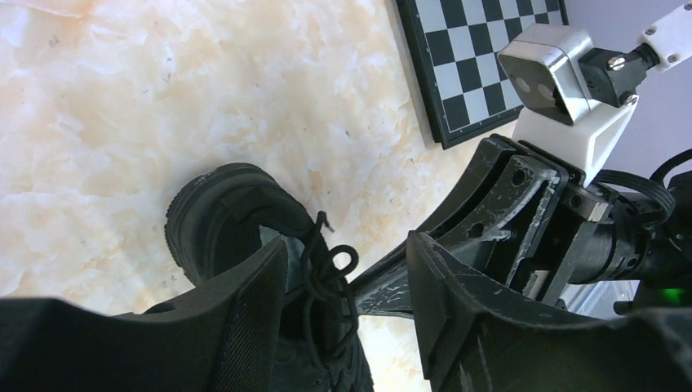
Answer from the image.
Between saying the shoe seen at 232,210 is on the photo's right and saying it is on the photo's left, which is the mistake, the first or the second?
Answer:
the first
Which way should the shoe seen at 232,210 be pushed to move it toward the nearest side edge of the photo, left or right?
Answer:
left
